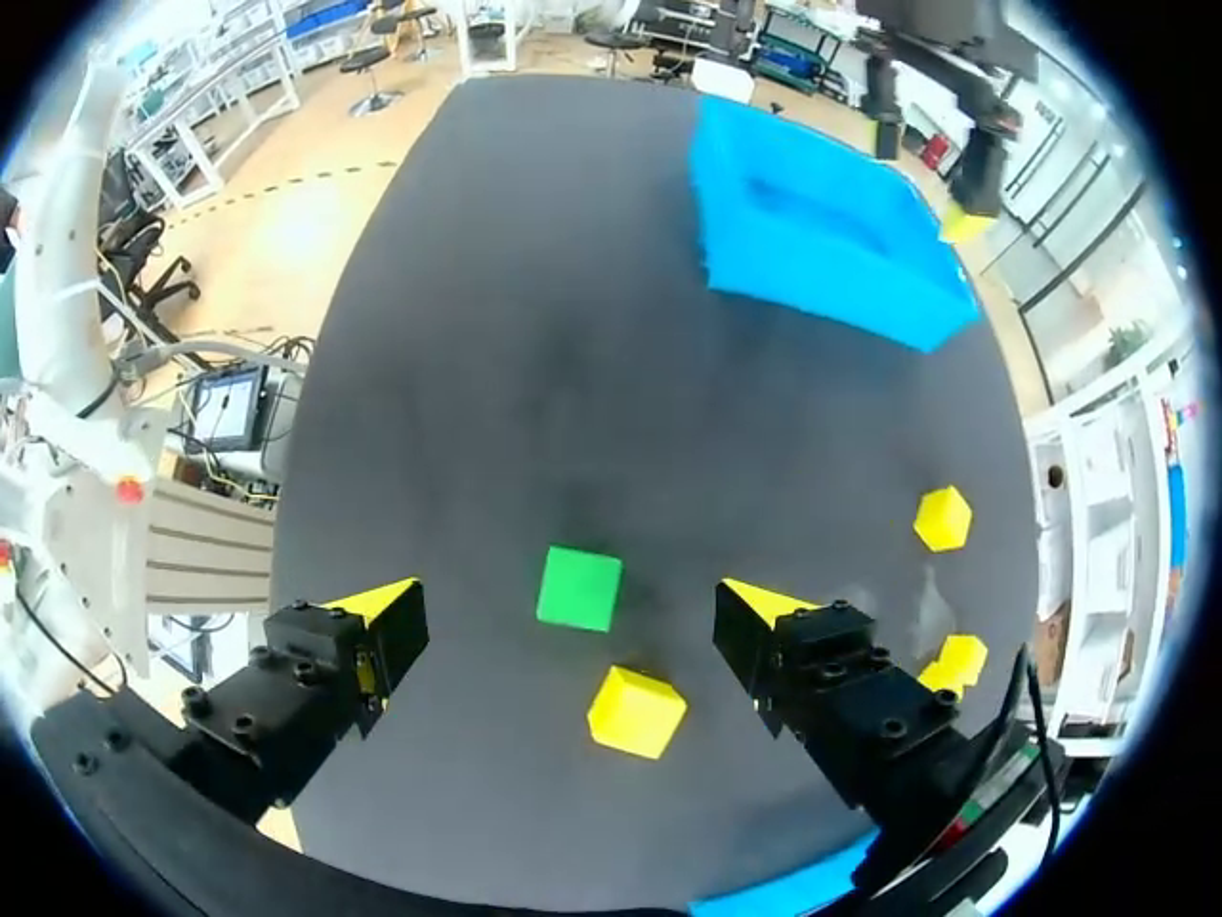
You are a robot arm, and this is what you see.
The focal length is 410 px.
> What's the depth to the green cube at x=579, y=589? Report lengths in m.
The camera is 0.15 meters from the green cube at x=579, y=589.
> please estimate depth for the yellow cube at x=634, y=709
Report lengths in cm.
The depth is 14 centimeters.
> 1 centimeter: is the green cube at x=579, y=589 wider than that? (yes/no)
yes
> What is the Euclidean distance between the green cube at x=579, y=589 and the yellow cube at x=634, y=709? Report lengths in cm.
I get 6 centimeters.
